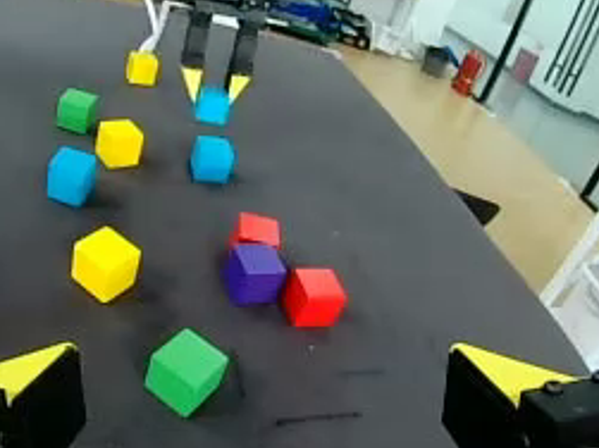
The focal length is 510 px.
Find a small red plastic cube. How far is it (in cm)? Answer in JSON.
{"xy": [311, 289], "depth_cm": 32.8}
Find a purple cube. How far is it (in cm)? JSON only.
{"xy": [254, 265], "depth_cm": 33.0}
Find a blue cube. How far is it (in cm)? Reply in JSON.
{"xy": [72, 170], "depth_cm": 34.9}
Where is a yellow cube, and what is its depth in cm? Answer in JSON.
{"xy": [106, 263], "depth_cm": 28.3}
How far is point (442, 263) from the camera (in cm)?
47.2
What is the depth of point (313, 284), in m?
0.334
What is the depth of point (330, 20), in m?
4.539
